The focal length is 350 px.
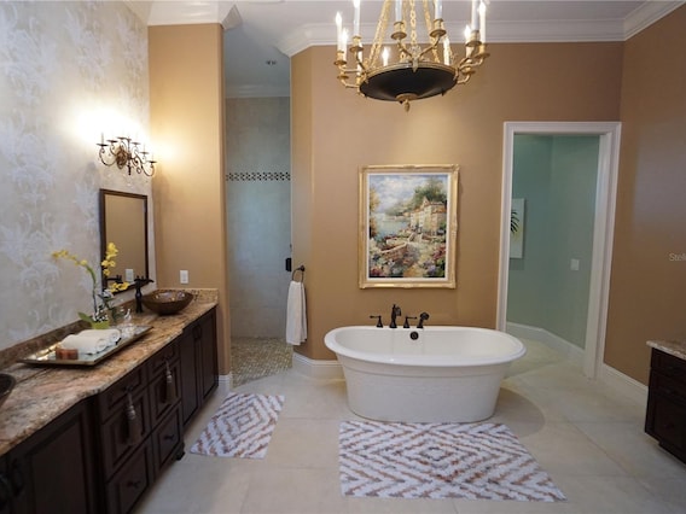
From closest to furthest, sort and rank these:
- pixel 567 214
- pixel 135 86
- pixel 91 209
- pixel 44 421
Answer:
pixel 44 421
pixel 91 209
pixel 135 86
pixel 567 214

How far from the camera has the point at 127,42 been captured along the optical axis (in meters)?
2.72

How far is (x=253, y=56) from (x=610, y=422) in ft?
15.8

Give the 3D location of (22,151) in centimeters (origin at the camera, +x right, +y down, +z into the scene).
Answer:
(-170, -56, 177)

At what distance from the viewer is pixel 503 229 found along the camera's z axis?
3562 millimetres

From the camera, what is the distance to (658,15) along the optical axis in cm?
302

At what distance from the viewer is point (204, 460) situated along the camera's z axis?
7.75 feet

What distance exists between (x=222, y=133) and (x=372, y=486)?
3021 mm

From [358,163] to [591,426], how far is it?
2.97 m

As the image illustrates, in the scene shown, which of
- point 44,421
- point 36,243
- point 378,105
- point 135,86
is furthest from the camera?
point 378,105

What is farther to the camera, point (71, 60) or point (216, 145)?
point (216, 145)

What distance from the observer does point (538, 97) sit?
136 inches

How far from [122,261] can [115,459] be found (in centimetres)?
147

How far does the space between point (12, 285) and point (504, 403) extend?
3654 mm

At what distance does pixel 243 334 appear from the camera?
4.85 meters

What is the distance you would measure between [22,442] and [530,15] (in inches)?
177

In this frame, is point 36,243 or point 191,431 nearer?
point 36,243

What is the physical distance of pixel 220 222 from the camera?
3126mm

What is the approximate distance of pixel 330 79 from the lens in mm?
3390

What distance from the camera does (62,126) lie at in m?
2.05

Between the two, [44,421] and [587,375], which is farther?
[587,375]

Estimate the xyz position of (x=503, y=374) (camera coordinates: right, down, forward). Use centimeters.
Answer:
(127, 94, 286)

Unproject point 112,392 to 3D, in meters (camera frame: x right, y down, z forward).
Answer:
(-1.11, 0.66, 1.64)
